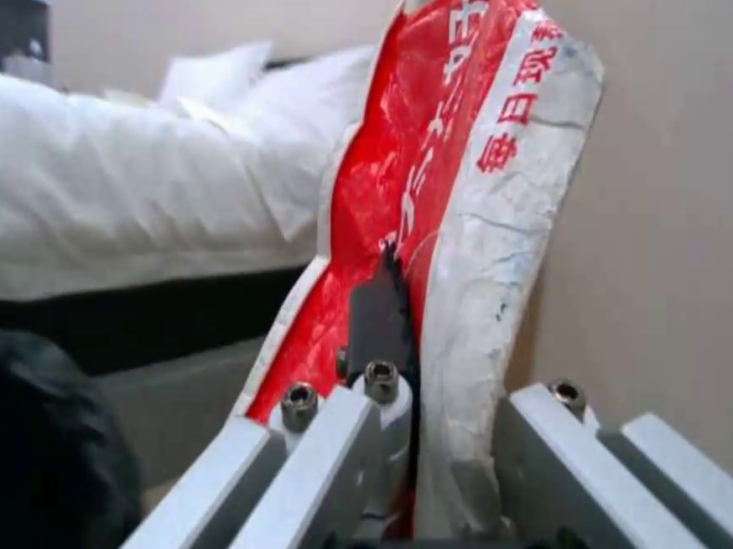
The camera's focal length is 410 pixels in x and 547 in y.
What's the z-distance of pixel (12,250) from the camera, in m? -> 0.564 metres.
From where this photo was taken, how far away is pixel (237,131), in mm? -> 887 millimetres.
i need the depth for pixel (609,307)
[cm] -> 105.3 centimetres.
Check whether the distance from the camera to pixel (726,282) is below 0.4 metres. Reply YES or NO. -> NO.
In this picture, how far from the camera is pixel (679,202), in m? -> 0.956 metres.
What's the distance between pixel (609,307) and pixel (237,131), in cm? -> 97.2 centimetres.
